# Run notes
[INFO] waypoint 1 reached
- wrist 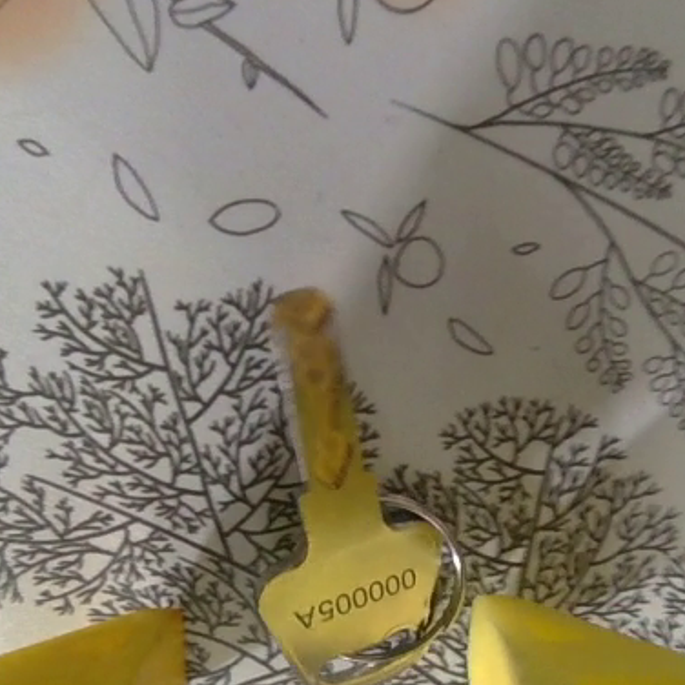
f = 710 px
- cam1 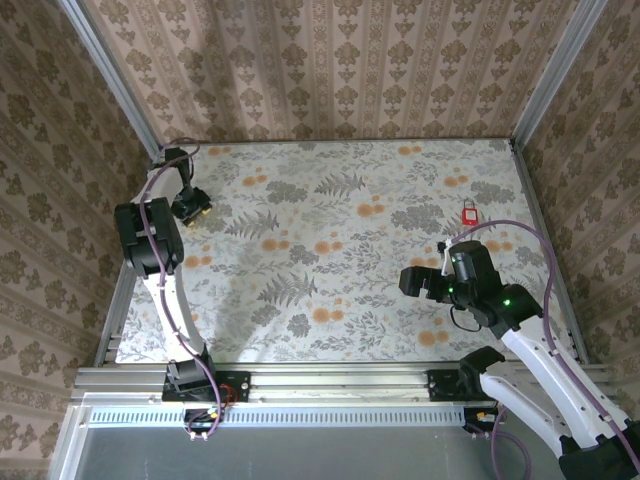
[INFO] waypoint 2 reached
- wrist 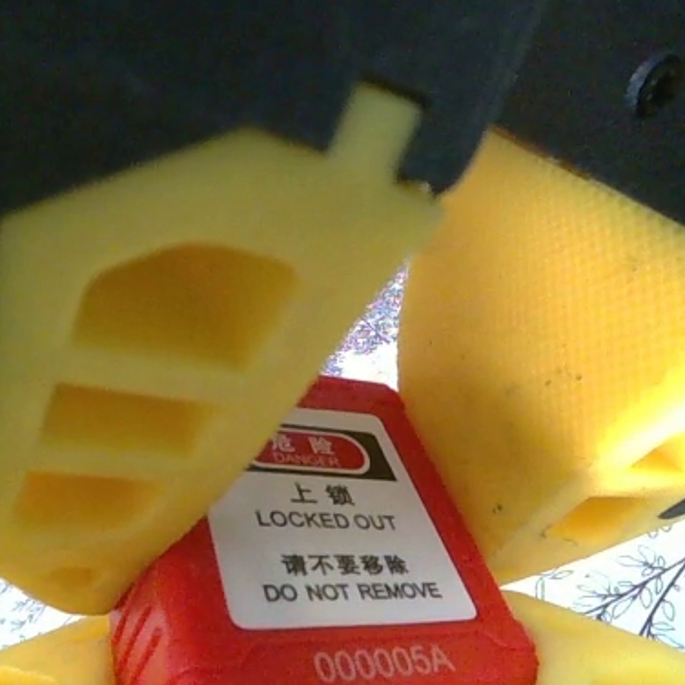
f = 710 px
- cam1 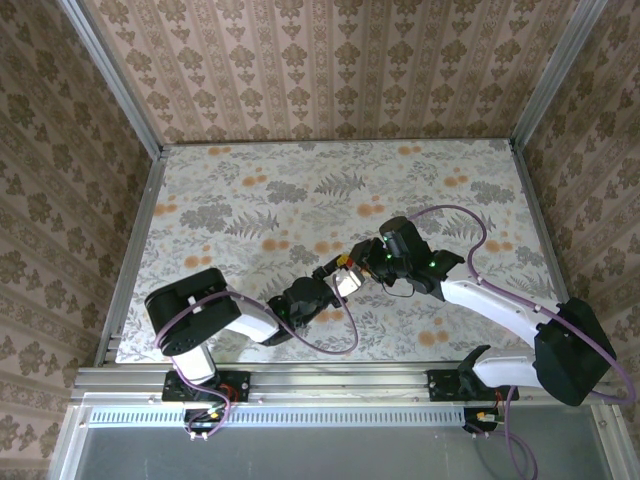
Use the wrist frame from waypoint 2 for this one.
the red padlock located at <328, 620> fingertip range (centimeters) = 3
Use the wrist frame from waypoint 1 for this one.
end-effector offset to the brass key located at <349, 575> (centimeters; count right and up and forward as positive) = (+0, +1, +0)
